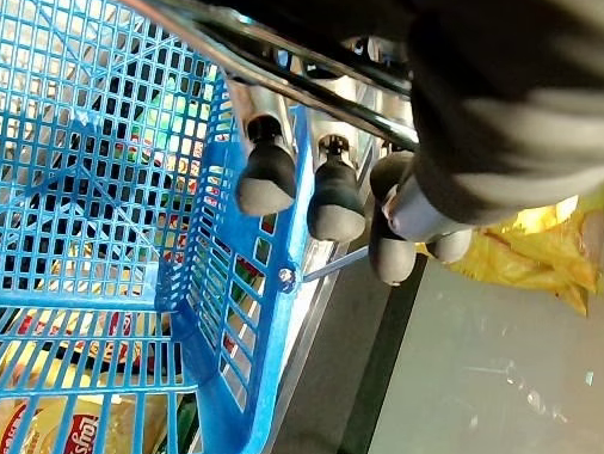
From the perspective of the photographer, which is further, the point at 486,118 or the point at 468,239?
the point at 468,239

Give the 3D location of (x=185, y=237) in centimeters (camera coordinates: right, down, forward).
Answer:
(-11.8, 1.1, 39.5)

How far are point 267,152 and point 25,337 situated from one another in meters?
0.31

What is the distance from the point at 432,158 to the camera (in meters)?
0.07

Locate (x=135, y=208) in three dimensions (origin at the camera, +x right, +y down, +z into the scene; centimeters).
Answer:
(-16.4, -1.8, 38.9)

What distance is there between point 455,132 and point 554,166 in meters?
0.02

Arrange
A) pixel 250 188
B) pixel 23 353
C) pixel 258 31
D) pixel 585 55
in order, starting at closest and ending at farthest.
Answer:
pixel 585 55, pixel 258 31, pixel 250 188, pixel 23 353

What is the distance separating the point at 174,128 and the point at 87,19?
0.349ft

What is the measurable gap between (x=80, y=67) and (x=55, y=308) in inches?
8.51

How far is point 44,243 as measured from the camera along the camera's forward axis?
14.74 inches

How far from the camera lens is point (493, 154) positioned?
0.06 metres

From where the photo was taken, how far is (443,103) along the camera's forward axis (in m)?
0.06

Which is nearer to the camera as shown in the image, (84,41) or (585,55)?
(585,55)

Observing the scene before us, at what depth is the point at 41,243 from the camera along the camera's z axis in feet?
1.22

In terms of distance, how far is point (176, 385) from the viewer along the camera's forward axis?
0.976ft

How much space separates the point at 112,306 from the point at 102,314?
1.5 centimetres

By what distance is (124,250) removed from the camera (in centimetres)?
38.4

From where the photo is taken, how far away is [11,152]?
1.143 feet

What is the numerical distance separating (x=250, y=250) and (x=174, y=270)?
0.477 ft

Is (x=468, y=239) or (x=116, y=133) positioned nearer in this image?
(x=468, y=239)

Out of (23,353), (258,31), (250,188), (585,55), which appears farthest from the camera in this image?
(23,353)

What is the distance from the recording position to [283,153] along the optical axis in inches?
4.97

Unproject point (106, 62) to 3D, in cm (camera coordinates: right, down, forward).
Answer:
(-17.4, -14.7, 36.1)
